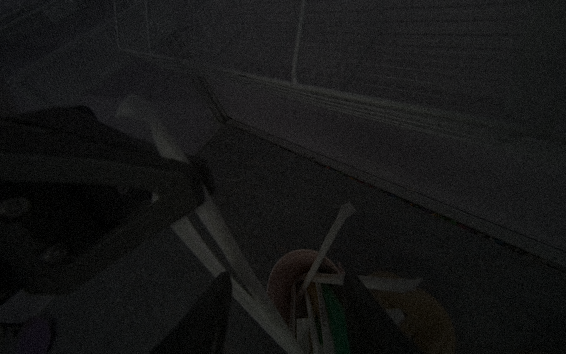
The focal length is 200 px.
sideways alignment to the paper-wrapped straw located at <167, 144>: Left: 1.7 in
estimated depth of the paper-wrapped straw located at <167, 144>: 2.9 in
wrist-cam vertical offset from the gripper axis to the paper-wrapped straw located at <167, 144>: Up: 2.5 in
